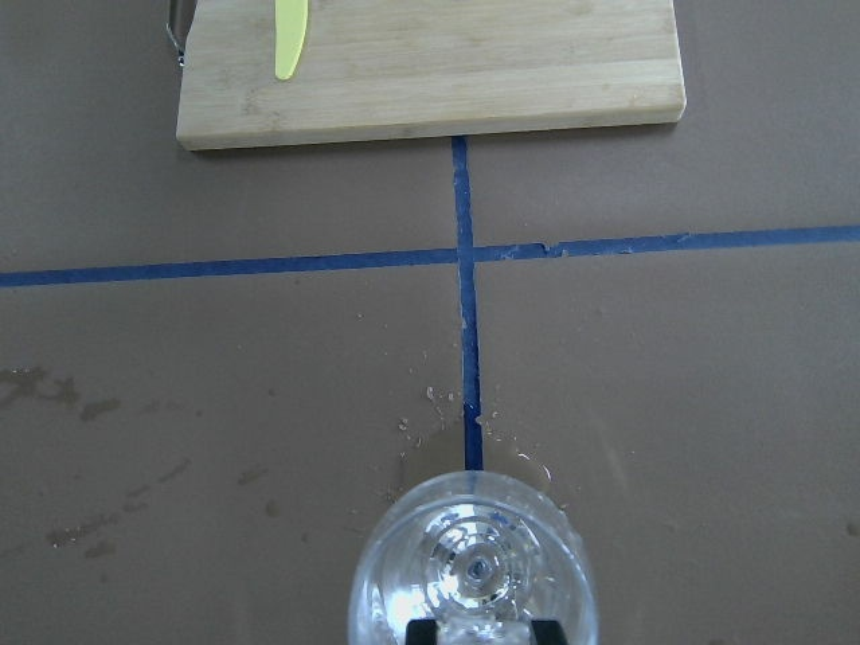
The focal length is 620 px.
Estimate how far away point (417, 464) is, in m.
0.361
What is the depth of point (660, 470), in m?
0.349
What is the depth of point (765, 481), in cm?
34.3
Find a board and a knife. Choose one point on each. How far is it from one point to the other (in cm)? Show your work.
Board: at (390, 67), depth: about 41.0 cm
Knife: at (290, 36), depth: about 41.9 cm
Gap in the image plane: about 7.2 cm
Depth gap = 41.9 - 41.0 = 0.9 cm
Straight-line distance = sqrt(gap in the image plane^2 + depth gap^2) = sqrt(7.2^2 + 0.9^2) = 7.3 cm
